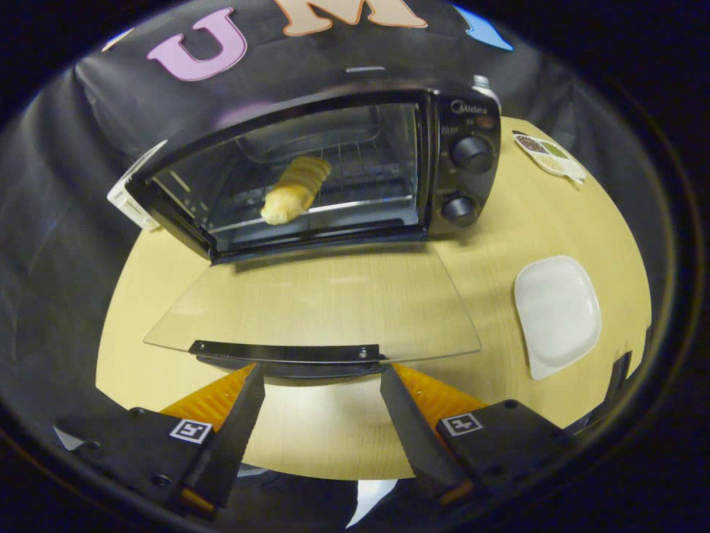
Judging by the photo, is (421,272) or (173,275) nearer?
(421,272)

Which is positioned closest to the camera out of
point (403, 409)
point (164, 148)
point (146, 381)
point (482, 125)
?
point (403, 409)

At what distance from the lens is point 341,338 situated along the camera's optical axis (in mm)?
250

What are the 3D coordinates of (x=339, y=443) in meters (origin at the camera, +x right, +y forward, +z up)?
(-0.007, 0.186, -0.210)

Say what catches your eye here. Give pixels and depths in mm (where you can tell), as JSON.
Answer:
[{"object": "bench", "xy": [509, 222], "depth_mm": 297}, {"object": "white plate", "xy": [557, 314]}, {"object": "door handle", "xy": [285, 352]}, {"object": "bread roll", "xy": [295, 192]}, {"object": "toaster oven", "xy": [316, 170]}, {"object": "glass door", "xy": [316, 303]}]

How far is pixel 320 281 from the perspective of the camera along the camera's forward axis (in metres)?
0.283

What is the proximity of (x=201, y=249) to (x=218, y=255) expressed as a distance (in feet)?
0.086

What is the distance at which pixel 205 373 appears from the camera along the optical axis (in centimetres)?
24.3

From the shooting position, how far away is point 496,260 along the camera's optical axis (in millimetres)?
272

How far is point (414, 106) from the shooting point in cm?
13.8

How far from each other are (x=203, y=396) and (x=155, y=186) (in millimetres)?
220

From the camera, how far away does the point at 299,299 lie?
0.276 meters

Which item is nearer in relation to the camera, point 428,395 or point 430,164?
point 428,395

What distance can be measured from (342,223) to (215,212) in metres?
0.161

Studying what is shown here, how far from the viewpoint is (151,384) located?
236 millimetres

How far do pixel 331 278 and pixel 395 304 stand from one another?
8.1 centimetres

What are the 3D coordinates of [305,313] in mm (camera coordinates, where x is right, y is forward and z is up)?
(-55, 267, -61)

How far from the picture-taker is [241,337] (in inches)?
10.23
